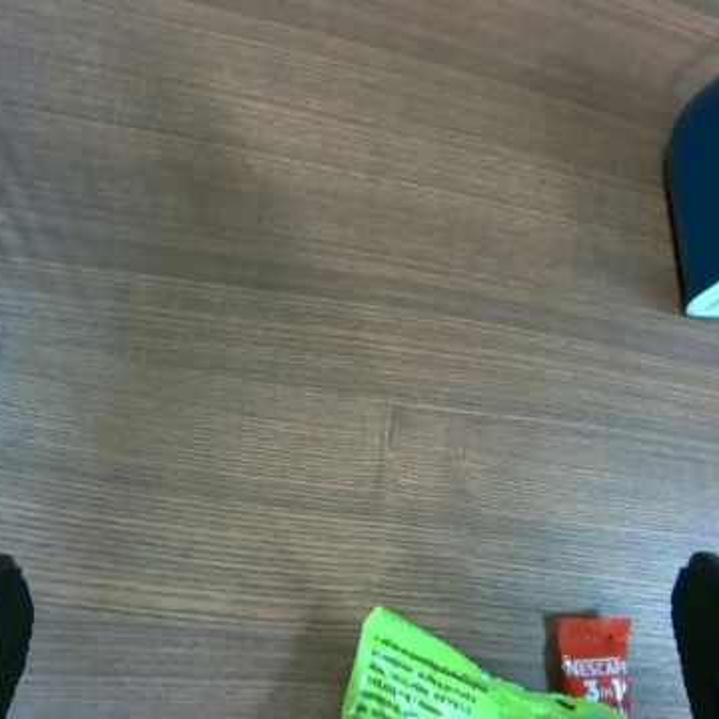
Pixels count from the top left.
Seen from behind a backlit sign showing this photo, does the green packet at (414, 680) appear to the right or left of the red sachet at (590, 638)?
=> right
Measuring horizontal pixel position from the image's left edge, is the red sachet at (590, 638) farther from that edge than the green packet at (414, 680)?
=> yes
